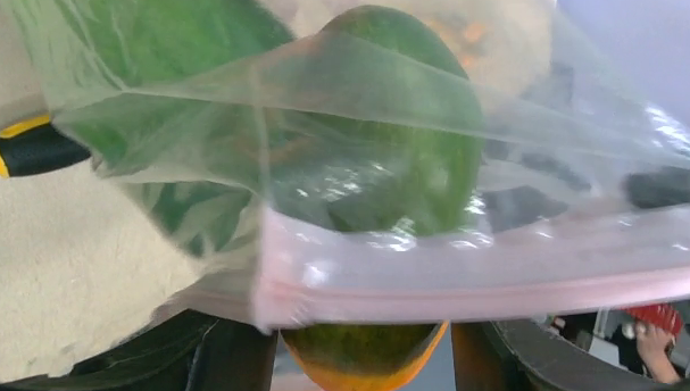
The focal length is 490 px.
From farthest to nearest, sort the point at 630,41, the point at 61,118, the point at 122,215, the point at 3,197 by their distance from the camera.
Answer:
the point at 630,41
the point at 122,215
the point at 3,197
the point at 61,118

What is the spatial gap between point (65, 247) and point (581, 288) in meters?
0.321

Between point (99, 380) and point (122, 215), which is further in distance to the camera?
point (122, 215)

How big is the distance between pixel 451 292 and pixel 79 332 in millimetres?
334

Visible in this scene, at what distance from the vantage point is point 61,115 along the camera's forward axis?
0.813 ft

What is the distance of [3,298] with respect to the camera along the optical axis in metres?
0.304

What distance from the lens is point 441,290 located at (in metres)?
0.080

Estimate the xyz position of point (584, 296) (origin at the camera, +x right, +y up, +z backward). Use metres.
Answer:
(0.039, -0.016, -0.075)

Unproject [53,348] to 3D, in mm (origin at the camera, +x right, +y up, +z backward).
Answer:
(-186, -98, -334)

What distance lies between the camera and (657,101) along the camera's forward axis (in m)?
0.666

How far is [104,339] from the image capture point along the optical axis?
1.167ft

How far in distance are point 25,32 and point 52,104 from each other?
0.125 ft

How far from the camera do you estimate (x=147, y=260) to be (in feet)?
1.179

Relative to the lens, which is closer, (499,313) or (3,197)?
(499,313)

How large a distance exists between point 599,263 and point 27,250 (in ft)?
1.056

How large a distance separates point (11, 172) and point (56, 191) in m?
0.042

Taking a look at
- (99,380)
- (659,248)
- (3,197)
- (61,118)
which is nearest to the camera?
(99,380)

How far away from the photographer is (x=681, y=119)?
0.651m

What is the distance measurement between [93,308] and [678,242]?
354 millimetres

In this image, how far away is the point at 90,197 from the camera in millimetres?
318

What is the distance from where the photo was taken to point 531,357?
70mm

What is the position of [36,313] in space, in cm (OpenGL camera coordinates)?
(-18.8, -7.2, -32.0)
